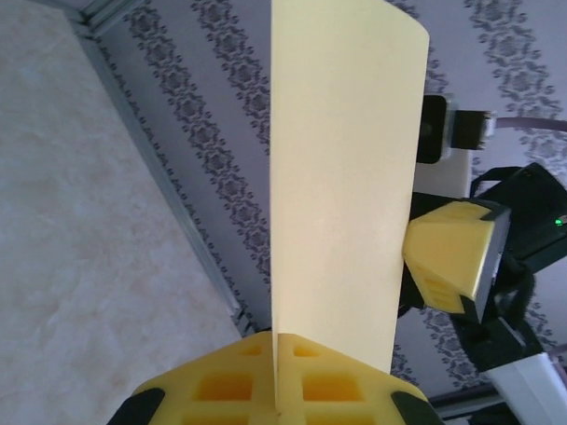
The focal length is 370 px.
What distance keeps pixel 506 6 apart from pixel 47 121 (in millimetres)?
680

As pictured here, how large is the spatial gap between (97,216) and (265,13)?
1.453ft

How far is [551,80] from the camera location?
0.569 m

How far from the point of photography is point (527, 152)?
23.69 inches

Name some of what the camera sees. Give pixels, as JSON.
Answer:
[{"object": "paper", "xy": [343, 177]}]

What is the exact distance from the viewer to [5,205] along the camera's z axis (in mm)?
378

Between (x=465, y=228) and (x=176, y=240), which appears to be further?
(x=176, y=240)

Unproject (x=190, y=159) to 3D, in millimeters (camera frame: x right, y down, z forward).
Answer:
(-188, -106, 739)

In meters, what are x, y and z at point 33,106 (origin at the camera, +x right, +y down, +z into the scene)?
(-0.322, -0.136, 0.462)

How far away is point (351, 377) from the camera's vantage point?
0.229ft

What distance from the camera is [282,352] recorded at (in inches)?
3.04

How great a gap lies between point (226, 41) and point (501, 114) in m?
0.485

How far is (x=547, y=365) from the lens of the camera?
329 mm

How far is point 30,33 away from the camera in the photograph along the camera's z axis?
1.675 feet

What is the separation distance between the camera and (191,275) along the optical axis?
24.44 inches

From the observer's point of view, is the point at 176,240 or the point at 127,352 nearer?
the point at 127,352

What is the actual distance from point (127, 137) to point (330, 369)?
630 millimetres

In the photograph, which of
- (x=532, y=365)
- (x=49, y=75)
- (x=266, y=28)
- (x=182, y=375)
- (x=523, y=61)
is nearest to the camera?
(x=182, y=375)
